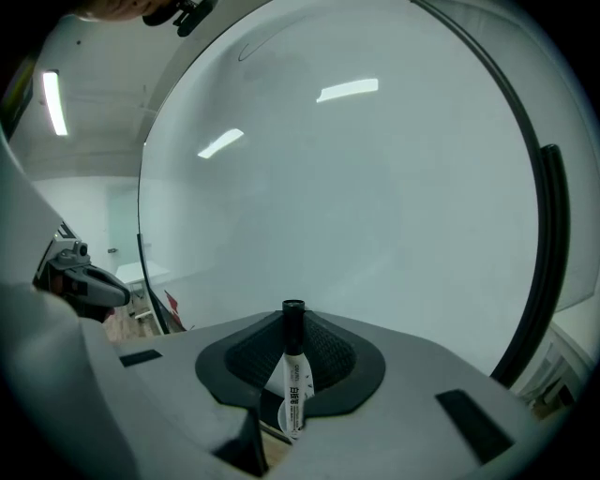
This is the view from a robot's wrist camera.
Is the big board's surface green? No, the big board's surface is white.
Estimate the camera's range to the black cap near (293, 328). 10.2 cm
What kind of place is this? A bright indoor room, like an office or lab
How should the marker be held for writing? Firmly by its barrel, cap off
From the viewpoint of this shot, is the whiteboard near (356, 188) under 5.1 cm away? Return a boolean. False
